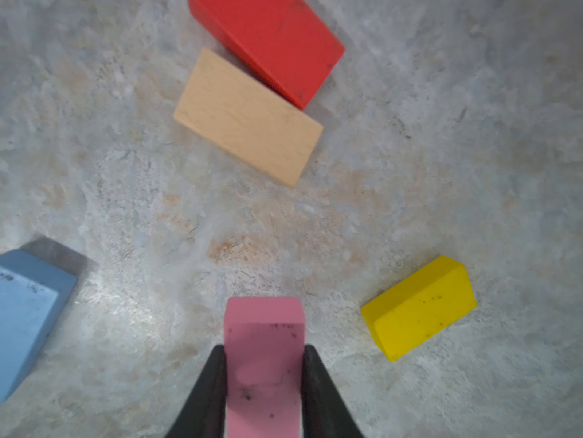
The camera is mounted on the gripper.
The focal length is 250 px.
Assess if the spot at pixel [434, 169] is at a larger distance from the camera than the spot at pixel [542, 268].
No.

From the camera's point of view, which is nearer: the spot at pixel [380, 395] or the spot at pixel [56, 244]?
That would be the spot at pixel [56, 244].

I'd like the distance from the camera to the spot at pixel [543, 198]. Answer in centimetres.
Estimated at 17.5 centimeters.

From this vantage point, how far off is the spot at pixel [282, 274]? Answer in centimetres.
Looks like 13.9 centimeters.

What's the distance from my viewpoint to the spot at pixel [380, 115]? Answer in centimetres.
13.5 centimeters or so.

How far is it from the spot at pixel [380, 395] over to the spot at pixel [434, 169]? Answer in centimetres.
About 14.5 centimeters apart.

